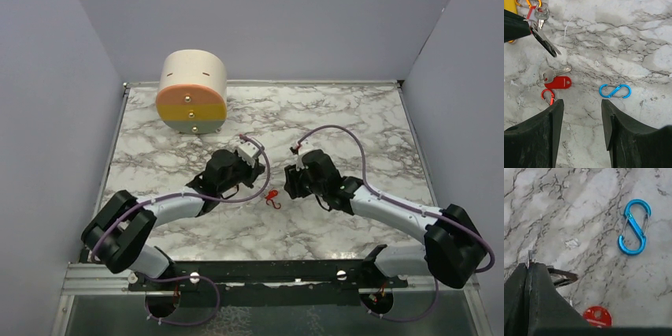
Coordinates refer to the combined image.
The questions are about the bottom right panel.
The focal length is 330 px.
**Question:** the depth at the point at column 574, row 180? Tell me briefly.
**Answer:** 0.291 m from the camera.

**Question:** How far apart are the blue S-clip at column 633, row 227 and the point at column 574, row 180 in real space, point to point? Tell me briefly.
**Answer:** I'd say 0.067 m.

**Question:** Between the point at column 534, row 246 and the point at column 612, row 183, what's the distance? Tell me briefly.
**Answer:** Approximately 0.093 m.

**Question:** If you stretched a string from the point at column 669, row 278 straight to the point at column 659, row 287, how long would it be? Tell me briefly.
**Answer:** ~0.012 m

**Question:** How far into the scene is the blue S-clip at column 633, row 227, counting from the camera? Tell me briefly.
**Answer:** 0.281 m or so.

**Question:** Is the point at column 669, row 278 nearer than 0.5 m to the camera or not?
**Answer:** Yes.

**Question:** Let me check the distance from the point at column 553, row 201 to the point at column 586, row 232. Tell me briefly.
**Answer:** They're about 0.039 m apart.

